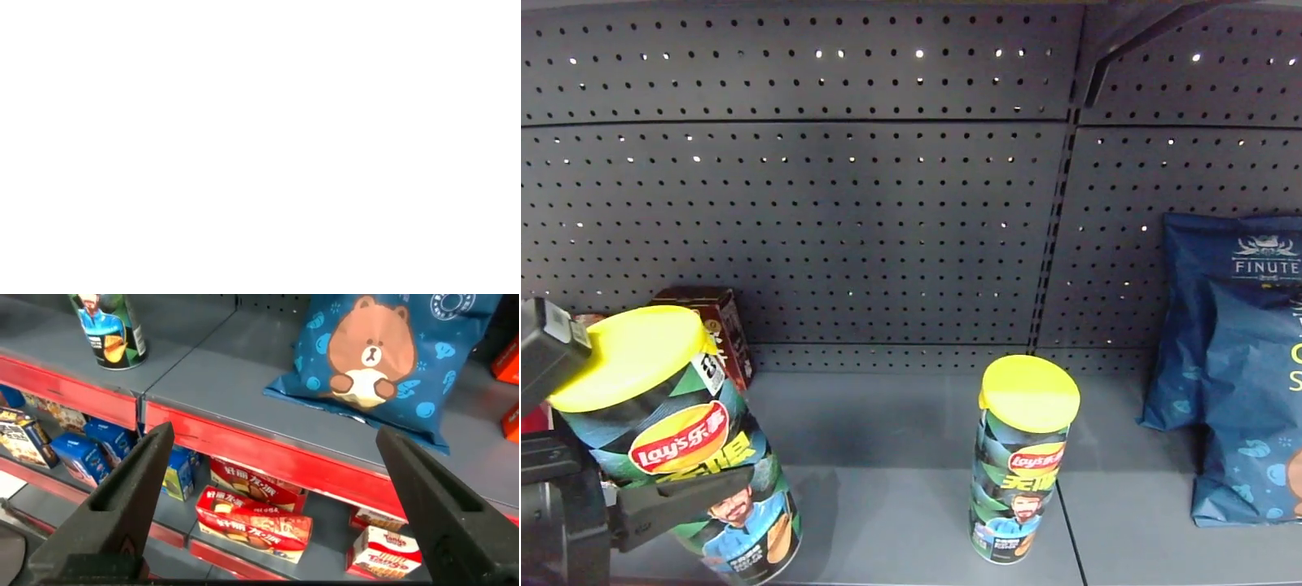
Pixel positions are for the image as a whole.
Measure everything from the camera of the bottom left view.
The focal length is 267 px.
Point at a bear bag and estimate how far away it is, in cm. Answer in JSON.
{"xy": [381, 359], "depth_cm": 24.4}
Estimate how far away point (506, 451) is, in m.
0.277
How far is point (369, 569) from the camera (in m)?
0.530
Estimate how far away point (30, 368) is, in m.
0.348
